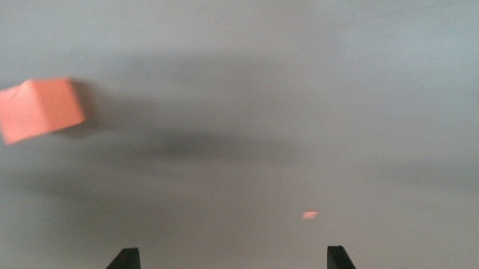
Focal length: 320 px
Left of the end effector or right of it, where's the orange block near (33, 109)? left
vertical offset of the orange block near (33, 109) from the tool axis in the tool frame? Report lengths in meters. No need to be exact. 0.07 up
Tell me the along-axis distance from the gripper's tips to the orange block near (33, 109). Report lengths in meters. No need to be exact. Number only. 0.21
